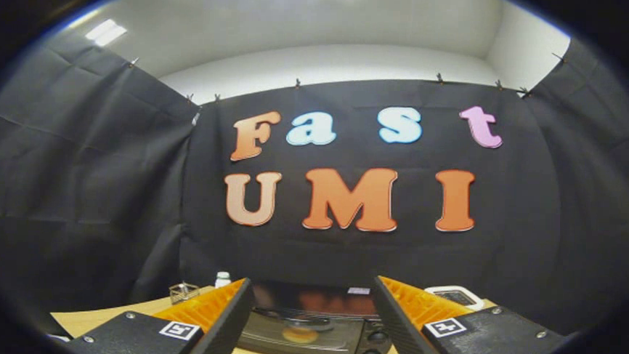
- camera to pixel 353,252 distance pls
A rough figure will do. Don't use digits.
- Thirty-four inches.
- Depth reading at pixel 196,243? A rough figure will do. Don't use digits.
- Forty-one inches.
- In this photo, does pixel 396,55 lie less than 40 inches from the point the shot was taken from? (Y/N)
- N.
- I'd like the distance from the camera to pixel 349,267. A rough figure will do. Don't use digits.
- Thirty-four inches.
